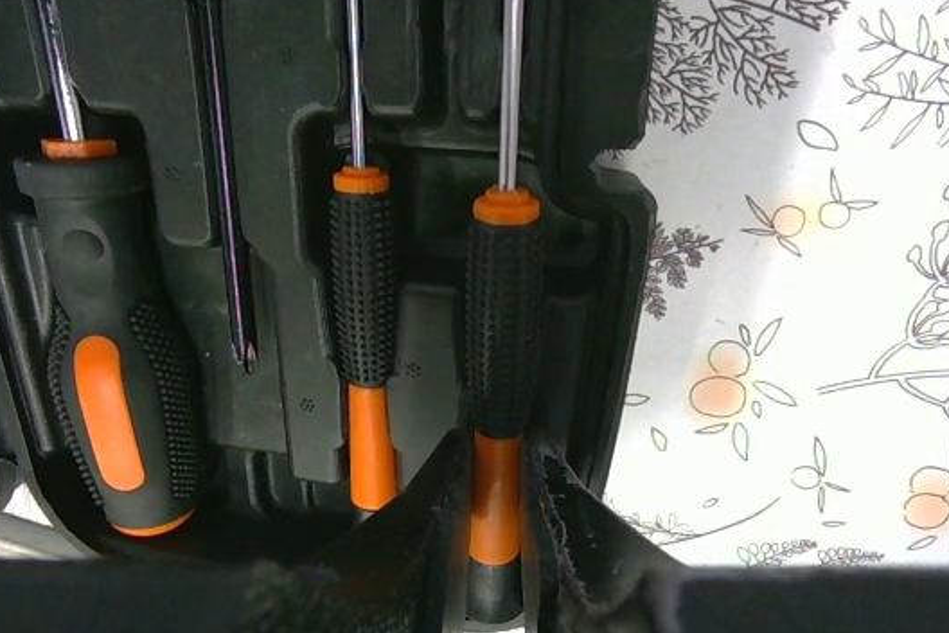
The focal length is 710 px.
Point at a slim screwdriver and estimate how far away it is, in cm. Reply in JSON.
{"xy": [504, 270], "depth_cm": 11.4}
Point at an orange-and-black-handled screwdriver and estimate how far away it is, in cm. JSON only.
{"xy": [363, 247], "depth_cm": 13.7}
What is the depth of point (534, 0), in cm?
11.4
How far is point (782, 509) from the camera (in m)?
0.171
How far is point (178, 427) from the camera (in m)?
0.167
